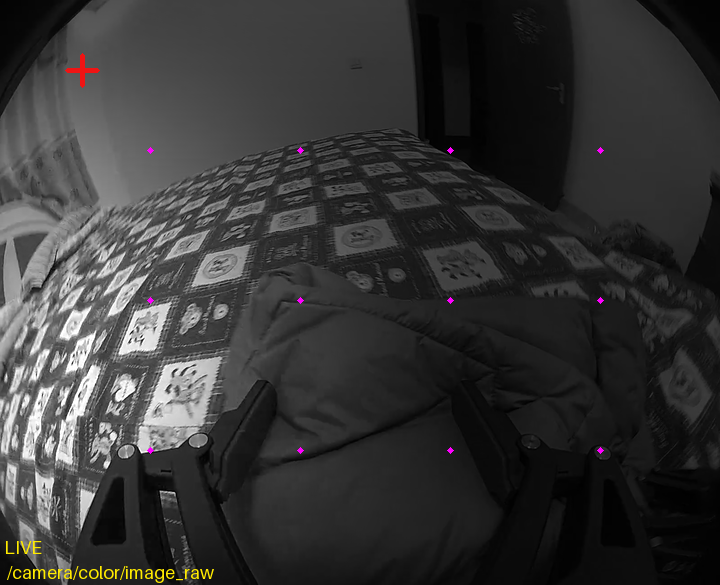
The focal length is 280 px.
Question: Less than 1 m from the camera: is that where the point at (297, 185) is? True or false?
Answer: True.

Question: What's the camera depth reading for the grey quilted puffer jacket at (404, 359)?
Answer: 0.105 m or so.

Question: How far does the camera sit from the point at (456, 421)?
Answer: Somewhere near 0.097 m.

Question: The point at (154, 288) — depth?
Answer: I'd say 0.319 m.

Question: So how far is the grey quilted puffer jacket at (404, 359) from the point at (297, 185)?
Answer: roughly 0.541 m

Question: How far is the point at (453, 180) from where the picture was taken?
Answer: Approximately 0.471 m.

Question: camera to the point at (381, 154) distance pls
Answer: Looks like 0.641 m.

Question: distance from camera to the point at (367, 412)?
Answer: About 0.098 m from the camera.

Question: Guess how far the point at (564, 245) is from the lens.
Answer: Somewhere near 0.302 m.

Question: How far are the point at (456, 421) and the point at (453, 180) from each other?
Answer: They're about 0.493 m apart.

